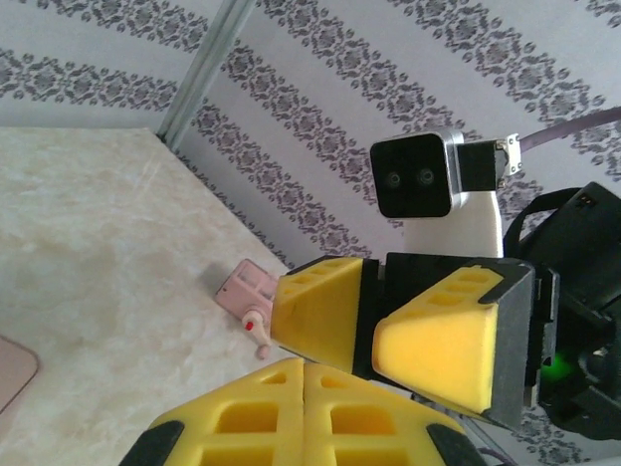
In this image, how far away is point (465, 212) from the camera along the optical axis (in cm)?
19.4

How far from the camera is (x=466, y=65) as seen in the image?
23.70 inches

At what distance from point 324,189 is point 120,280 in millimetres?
397

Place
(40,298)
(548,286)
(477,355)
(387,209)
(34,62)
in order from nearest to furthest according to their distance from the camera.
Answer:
(477,355), (548,286), (387,209), (40,298), (34,62)

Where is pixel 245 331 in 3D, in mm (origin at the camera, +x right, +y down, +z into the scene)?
(-90, 135, 536)

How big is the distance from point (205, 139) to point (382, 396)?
2.685ft

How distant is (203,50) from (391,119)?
1.278 feet

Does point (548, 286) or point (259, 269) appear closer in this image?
point (548, 286)

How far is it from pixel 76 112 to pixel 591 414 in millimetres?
752

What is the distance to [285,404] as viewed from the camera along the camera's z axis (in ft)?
0.228

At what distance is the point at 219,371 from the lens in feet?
1.514

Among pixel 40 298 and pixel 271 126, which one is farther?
pixel 271 126

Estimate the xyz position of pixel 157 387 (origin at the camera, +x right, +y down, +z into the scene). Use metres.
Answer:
(-0.159, 0.161, 0.400)

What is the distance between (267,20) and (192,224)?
15.73 inches

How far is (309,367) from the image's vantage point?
0.086 meters

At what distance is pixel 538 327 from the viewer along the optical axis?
0.532ft

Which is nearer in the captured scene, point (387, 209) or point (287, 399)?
point (287, 399)

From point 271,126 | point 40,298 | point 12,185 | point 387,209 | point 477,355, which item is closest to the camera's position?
point 477,355

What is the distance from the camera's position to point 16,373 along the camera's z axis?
0.837 ft

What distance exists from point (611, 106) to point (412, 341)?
60.9 centimetres

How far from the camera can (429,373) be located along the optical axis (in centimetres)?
11.8

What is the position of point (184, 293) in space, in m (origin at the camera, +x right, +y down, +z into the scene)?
(-0.169, 0.081, 0.520)

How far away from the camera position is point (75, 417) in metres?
0.334
